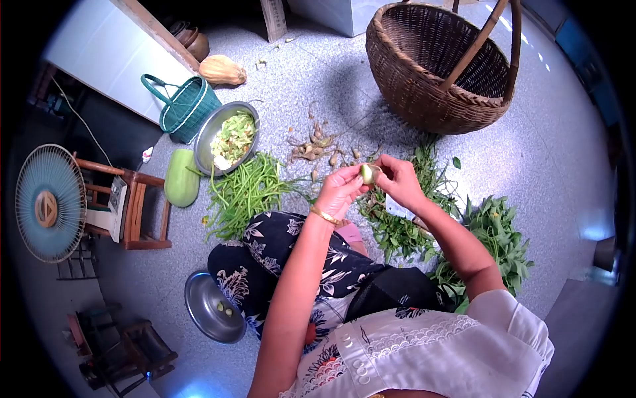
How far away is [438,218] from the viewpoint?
0.306m

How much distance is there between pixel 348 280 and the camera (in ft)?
1.178

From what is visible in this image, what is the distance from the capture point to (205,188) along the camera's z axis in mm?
826

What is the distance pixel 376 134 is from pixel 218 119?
2.240 feet

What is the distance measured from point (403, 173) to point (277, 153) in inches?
22.75

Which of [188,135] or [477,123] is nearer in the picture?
[477,123]

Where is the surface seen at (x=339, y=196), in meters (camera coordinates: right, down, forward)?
(0.033, -0.010, 0.347)

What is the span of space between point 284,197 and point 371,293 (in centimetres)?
52.4

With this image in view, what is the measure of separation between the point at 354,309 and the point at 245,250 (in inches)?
9.51

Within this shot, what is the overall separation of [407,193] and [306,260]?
0.201 m

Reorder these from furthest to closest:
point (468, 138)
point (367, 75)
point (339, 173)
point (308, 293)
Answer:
point (367, 75) → point (468, 138) → point (339, 173) → point (308, 293)

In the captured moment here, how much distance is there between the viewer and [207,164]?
79.4 centimetres

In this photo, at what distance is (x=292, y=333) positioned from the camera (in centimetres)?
27.2

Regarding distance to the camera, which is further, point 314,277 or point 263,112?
point 263,112

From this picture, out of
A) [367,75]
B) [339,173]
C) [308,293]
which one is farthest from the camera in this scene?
[367,75]

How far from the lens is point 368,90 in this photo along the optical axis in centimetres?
74.5

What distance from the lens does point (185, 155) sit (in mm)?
708

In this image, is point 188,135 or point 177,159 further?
point 188,135

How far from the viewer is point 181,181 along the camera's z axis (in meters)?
0.690

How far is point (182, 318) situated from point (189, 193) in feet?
2.226

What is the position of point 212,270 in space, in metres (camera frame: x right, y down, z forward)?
(-0.220, 0.138, 0.356)

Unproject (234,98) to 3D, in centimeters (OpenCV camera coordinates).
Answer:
(-42.4, -52.0, 85.1)

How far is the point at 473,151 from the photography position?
2.106ft
